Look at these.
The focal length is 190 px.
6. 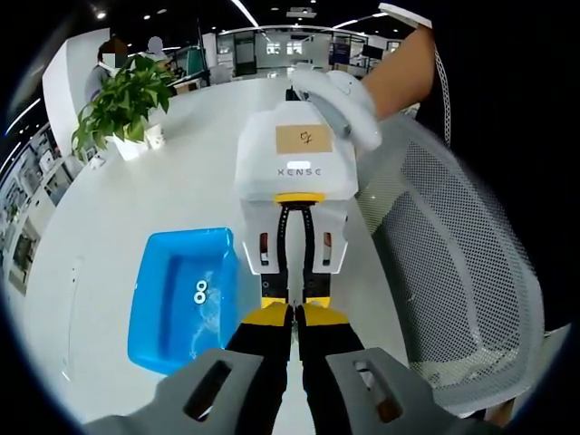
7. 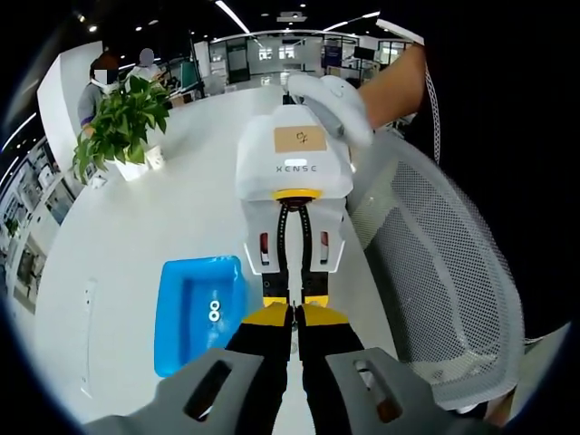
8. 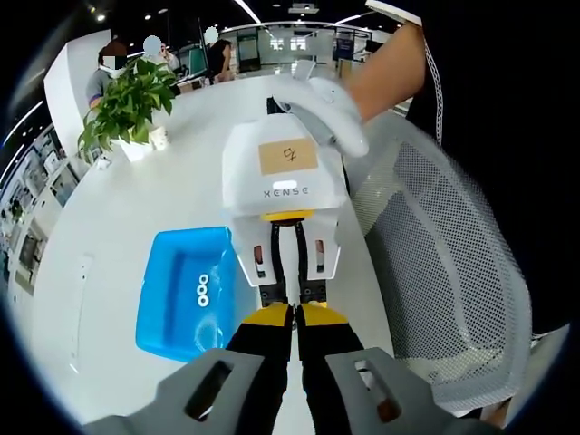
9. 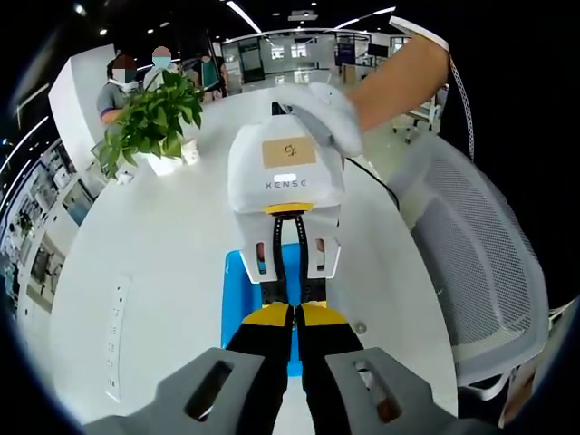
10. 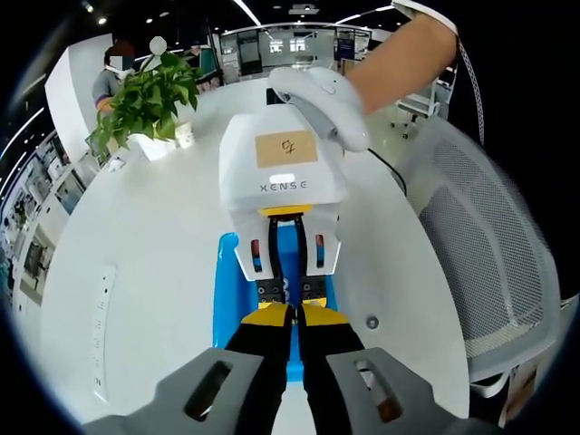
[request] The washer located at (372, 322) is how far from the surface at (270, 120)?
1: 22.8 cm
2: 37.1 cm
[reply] 1
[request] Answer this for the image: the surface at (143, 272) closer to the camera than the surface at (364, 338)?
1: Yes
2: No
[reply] 2
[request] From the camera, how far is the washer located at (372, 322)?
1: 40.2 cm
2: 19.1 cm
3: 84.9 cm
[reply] 2
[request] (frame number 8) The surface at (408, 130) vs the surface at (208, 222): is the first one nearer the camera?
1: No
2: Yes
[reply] 2
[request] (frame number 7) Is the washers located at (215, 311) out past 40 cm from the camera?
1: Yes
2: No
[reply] 2
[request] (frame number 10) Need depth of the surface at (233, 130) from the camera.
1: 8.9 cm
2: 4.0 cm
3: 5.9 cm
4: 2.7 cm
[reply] 1
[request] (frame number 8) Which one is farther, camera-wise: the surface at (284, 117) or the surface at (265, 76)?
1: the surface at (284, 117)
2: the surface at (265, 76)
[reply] 2
